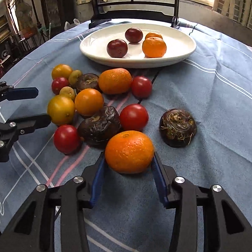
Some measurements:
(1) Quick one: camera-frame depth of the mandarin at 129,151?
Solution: The depth is 98 millimetres.
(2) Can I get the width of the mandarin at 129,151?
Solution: Roughly 42 millimetres.
